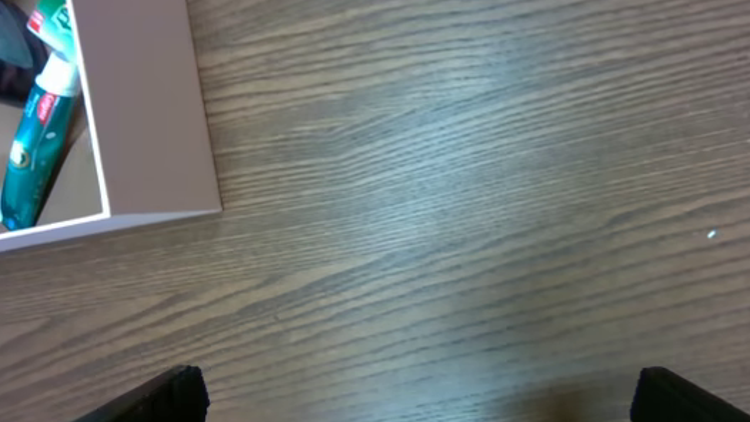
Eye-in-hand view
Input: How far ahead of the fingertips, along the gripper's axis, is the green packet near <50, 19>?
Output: 0.25 meters
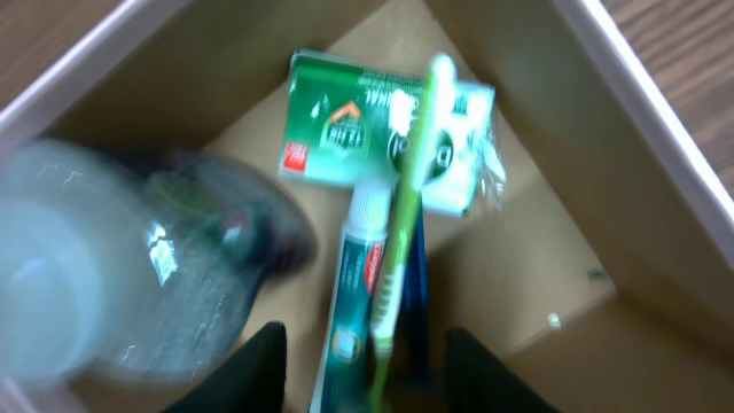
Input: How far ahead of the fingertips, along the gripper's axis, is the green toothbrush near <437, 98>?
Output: 0.08 meters
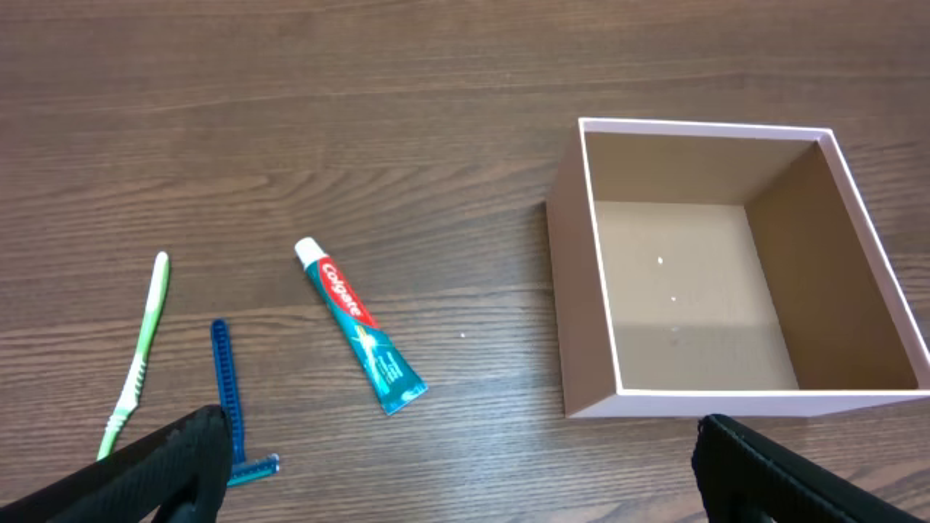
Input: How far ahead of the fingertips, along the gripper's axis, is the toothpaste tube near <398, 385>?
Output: 0.18 meters
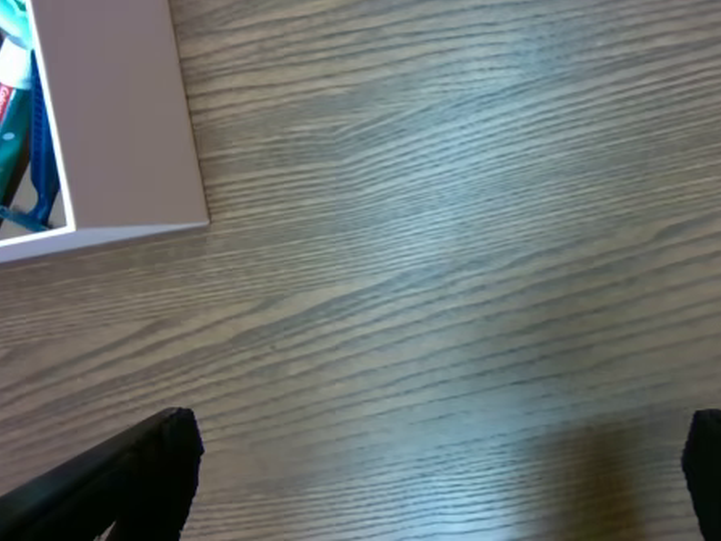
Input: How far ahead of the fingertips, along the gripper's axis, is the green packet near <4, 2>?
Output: 0.24 meters
